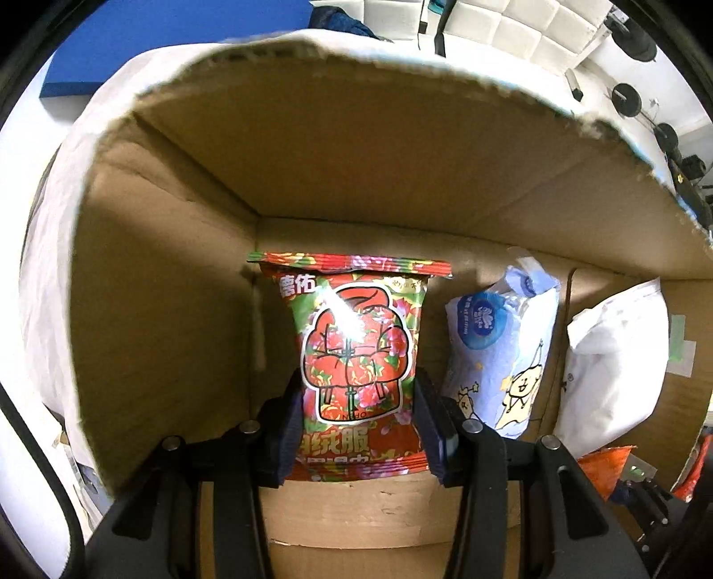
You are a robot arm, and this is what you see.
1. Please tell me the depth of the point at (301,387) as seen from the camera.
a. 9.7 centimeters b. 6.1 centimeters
a
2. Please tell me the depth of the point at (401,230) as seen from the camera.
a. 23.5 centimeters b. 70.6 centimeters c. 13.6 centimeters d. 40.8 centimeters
c
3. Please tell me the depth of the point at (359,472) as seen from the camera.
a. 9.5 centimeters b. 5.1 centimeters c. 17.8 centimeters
a
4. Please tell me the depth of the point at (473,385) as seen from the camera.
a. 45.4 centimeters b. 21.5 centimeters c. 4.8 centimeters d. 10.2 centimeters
d
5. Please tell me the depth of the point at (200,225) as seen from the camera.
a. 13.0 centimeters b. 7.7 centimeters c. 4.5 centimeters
b
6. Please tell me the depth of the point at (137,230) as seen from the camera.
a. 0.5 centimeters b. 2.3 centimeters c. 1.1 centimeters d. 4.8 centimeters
d
